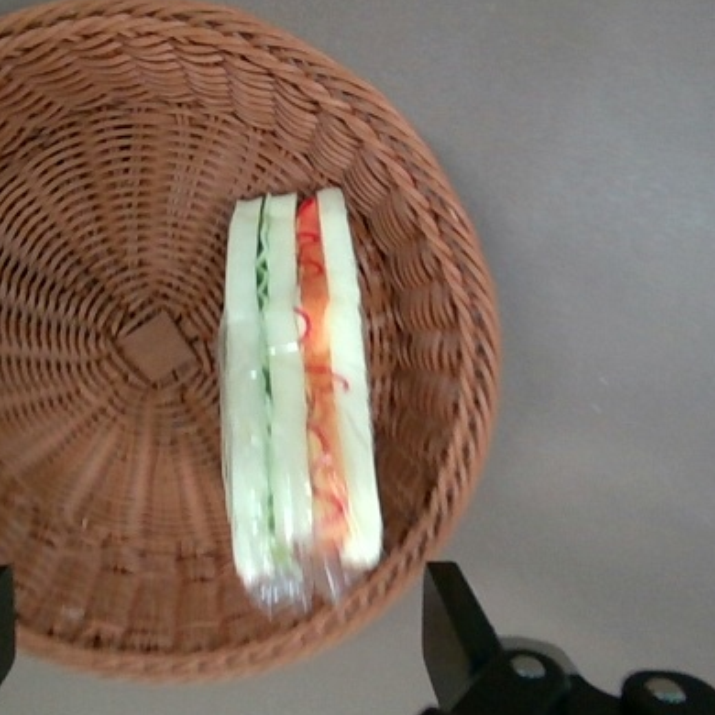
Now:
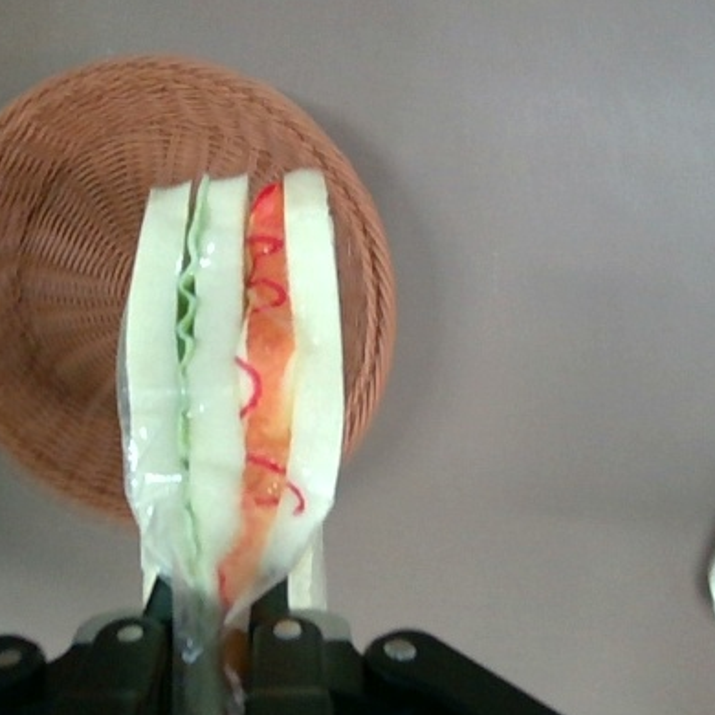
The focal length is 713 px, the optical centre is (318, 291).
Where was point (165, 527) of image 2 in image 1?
moved
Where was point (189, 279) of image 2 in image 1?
moved
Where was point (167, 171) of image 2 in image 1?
[192, 178]
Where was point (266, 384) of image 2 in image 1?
moved
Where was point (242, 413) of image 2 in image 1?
moved
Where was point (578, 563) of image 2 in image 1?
out of view
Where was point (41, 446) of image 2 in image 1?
out of view
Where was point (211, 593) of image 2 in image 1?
moved
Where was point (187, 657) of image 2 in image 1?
on the gripper
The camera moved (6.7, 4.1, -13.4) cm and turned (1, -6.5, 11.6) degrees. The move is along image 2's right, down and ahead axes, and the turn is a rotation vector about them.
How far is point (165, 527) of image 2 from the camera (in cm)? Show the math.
Match in image 1: it moved, so can't triangulate
Depth by eye: about 13.1 cm
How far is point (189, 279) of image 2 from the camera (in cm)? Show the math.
Match in image 1: it moved, so can't triangulate
Depth by eye: about 14.4 cm
